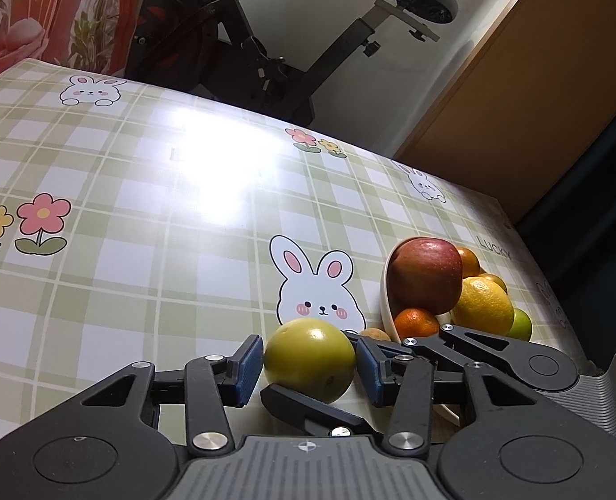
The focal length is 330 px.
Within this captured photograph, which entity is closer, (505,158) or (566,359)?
(566,359)

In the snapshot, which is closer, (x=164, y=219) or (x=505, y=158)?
(x=164, y=219)

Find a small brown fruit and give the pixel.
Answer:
(374, 333)

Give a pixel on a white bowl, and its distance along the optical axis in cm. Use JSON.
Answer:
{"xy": [386, 301], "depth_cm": 22.8}

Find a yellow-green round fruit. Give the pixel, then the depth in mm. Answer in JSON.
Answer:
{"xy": [310, 357], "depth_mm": 140}

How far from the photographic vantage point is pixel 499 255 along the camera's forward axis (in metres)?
0.455

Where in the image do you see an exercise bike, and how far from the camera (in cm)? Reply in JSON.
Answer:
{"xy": [269, 66], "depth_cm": 73.6}

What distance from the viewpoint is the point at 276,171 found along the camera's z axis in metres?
0.320

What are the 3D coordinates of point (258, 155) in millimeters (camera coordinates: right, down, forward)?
(-49, -95, 324)

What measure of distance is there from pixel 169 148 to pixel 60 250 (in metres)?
0.144

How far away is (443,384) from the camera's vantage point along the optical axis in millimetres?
94

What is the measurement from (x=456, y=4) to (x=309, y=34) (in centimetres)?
61.5

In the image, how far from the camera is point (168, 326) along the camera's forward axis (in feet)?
0.572

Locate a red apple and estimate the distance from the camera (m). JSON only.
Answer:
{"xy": [426, 276], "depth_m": 0.238}

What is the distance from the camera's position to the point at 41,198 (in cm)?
17.7

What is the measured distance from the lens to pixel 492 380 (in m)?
0.083

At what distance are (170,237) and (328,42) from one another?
1.169m

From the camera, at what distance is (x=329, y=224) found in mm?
301

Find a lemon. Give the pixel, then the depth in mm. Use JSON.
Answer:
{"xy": [483, 307], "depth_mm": 246}

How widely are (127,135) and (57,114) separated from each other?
0.086 meters

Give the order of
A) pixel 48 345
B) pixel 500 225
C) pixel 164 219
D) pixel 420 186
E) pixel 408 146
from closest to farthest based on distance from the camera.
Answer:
pixel 48 345 < pixel 164 219 < pixel 420 186 < pixel 500 225 < pixel 408 146

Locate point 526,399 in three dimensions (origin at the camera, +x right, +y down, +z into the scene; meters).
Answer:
(0.058, 0.039, 0.067)

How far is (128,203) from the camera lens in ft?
0.703
